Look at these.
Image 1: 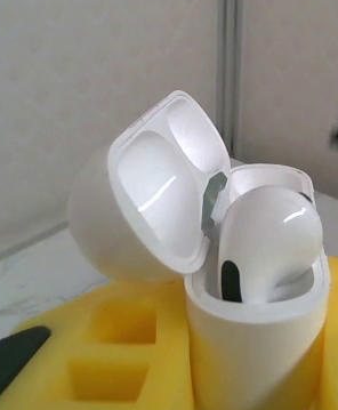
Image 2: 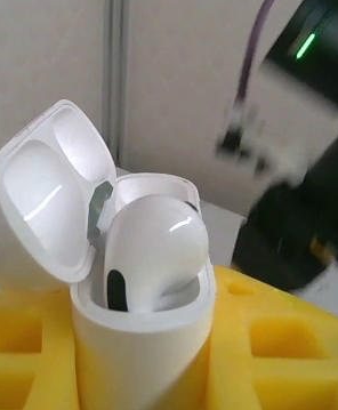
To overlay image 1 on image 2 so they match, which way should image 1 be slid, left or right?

Left

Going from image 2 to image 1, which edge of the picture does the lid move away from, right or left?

Left

